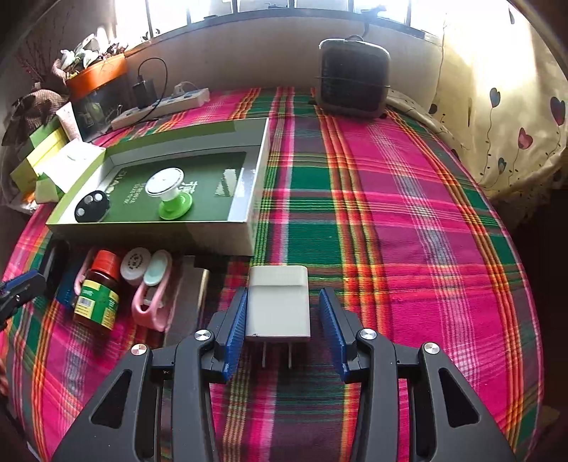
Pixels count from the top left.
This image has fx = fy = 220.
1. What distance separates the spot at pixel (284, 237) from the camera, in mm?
158 mm.
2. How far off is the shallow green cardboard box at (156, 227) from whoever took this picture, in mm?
126 mm.
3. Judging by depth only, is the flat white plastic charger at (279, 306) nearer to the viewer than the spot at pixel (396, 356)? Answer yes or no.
No.
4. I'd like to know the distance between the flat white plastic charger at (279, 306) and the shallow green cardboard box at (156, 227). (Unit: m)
0.092 m.
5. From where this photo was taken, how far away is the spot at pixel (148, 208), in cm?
18.0 cm.
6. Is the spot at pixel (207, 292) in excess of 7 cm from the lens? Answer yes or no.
Yes.
